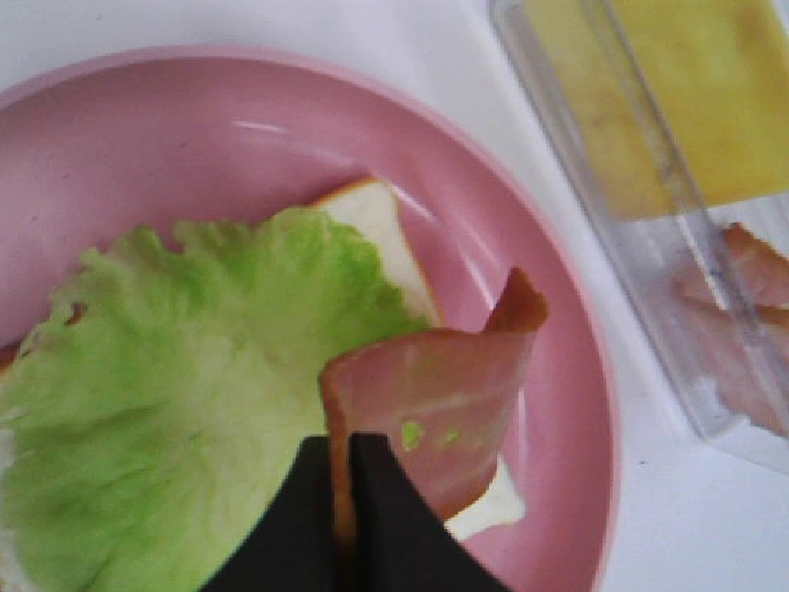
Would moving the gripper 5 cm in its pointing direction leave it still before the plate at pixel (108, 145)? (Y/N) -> Y
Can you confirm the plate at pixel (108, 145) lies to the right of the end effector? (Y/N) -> N
